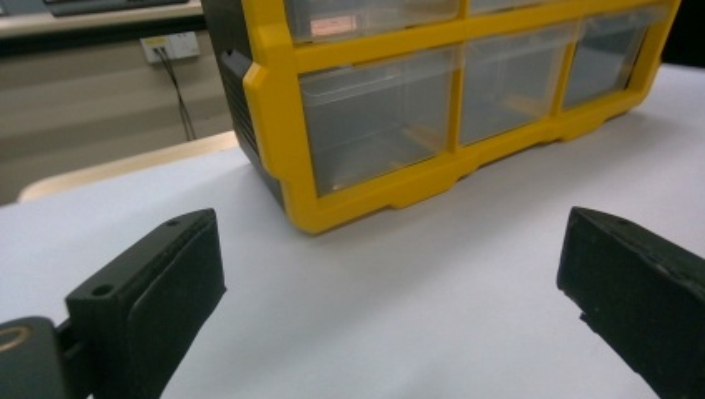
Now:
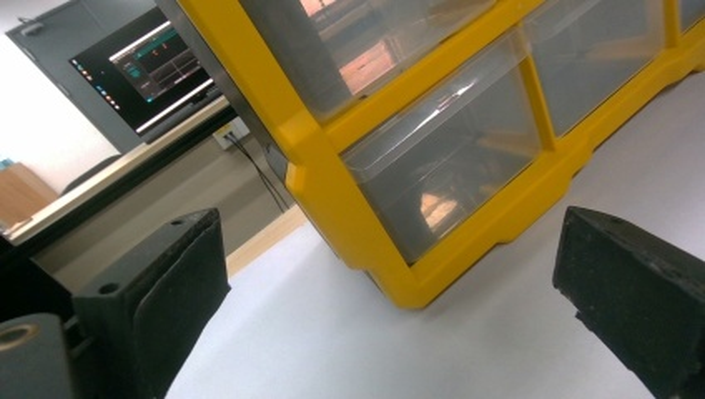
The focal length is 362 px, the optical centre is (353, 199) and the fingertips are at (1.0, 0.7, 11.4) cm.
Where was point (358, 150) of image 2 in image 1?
[313, 79]
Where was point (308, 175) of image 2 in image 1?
[268, 77]
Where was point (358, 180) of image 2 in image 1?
[304, 102]
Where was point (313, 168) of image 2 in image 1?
[273, 74]
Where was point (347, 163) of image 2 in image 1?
[301, 85]
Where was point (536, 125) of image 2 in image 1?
[448, 130]
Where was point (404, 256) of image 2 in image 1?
[316, 185]
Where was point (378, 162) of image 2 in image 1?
[325, 95]
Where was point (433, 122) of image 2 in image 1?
[377, 84]
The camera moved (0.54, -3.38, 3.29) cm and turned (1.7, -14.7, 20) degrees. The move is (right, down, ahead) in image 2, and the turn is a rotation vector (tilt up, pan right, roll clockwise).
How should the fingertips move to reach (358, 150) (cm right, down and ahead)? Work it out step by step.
In image 1: (313, 79)
Lens distortion: small
Without the rotation = (313, 79) rotated by (-1.7, 14.7, -20) degrees = (368, 96)
Shift in y = 96 - 150 = -54 px
Pixels from centre = 96 - 199 = -103 px
Depth = (focal length * move down - pixels from centre * move ahead) / shift = (362 * (-3.38) - (-103) * 3.29) / (-54) = (-1223.56 - (-338.87)) / (-54) = -884.69 / (-54) = 16.4 cm
Right of the camera = (x - centre x) * depth / focal length = (358 - 353) * 16.4 / 362 = 0.2 cm
Down from the camera = (y - centre y) * depth / focal length = (150 - 199) * 16.4 / 362 = -2.2 cm
Offset = (right, down, depth) - fingertips = (0.2, -2.2, 16.4) - (1.0, 0.7, 11.4) = (-0.8, -2.9, 5.0) cm
Between the fingers? no
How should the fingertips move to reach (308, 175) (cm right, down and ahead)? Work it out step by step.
In image 1: (268, 77)
Lens distortion: small
Without the rotation = (268, 77) rotated by (-1.7, 14.7, -20) degrees = (328, 112)
Shift in y = 112 - 175 = -63 px
Pixels from centre = 112 - 199 = -87 px
Depth = (focal length * move down - pixels from centre * move ahead) / shift = (362 * (-3.38) - (-87) * 3.29) / (-63) = (-1223.56 - (-286.23)) / (-63) = -937.33 / (-63) = 14.9 cm
Right of the camera = (x - centre x) * depth / focal length = (308 - 353) * 14.9 / 362 = -1.9 cm
Down from the camera = (y - centre y) * depth / focal length = (175 - 199) * 14.9 / 362 = -1.0 cm
Offset = (right, down, depth) - fingertips = (-1.9, -1.0, 14.9) - (1.0, 0.7, 11.4) = (-2.9, -1.7, 3.5) cm
Between the fingers? no
